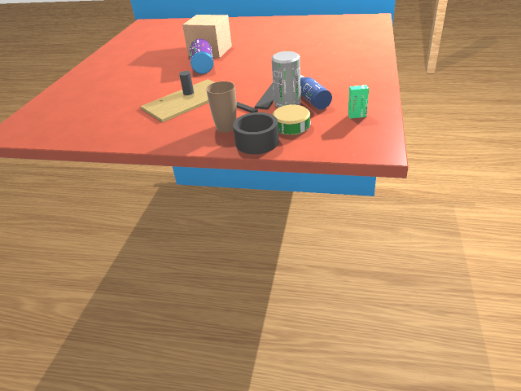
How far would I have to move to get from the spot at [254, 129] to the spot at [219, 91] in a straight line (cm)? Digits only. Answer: 11.9
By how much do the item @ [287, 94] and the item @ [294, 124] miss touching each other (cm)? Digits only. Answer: 3.7
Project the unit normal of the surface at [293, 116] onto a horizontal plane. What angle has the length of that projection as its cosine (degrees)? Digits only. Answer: 90
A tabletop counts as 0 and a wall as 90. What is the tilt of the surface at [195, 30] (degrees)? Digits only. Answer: 90
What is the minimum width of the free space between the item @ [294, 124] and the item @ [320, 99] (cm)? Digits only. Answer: 4.2
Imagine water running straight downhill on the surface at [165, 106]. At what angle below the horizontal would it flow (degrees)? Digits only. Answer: 0
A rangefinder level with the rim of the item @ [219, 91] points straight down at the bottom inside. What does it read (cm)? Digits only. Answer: 9.5
